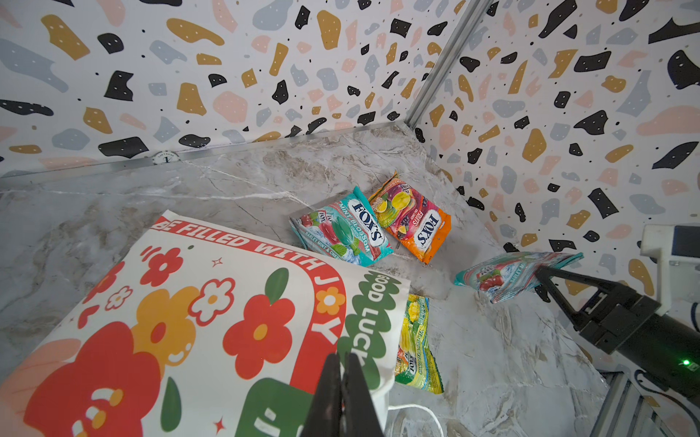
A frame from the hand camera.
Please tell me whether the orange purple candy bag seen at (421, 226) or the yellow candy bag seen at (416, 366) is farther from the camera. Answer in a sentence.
When the orange purple candy bag seen at (421, 226) and the yellow candy bag seen at (416, 366) are compared by camera distance, the farther is the orange purple candy bag.
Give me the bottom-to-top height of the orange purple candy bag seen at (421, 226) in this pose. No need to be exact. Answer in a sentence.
The orange purple candy bag seen at (421, 226) stands 39 mm high.
